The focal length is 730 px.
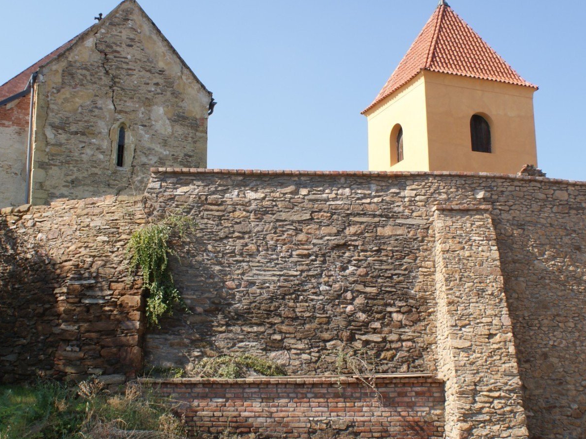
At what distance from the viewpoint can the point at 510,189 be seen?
1273 cm

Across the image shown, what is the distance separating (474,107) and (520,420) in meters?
10.7

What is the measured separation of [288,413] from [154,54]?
34.4 ft

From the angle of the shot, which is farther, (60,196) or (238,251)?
(60,196)

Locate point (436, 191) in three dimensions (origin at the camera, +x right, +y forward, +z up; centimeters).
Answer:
(250, 1260, 49)

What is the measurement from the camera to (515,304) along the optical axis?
12033 millimetres

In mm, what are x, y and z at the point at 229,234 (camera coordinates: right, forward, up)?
(-1057, 12052, -252)

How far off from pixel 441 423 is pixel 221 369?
341 cm

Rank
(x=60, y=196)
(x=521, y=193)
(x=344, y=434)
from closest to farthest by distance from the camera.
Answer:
(x=344, y=434) → (x=521, y=193) → (x=60, y=196)

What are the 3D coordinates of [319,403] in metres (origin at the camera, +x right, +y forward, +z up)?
(0.39, 10.80, -2.75)

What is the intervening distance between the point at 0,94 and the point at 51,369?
37.7ft

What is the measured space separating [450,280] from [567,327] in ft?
7.74

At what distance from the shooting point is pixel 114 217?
12.1 metres

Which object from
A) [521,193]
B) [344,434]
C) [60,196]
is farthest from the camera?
[60,196]

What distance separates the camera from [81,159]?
16.8 metres

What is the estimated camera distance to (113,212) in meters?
12.2

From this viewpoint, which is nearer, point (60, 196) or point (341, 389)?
point (341, 389)

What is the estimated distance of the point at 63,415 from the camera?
9925 millimetres

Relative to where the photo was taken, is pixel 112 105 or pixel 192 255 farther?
pixel 112 105

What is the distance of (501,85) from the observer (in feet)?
64.1

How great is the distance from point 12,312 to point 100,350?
6.74 feet

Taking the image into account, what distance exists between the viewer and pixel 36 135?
16505 millimetres

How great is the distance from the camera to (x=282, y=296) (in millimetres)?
11767
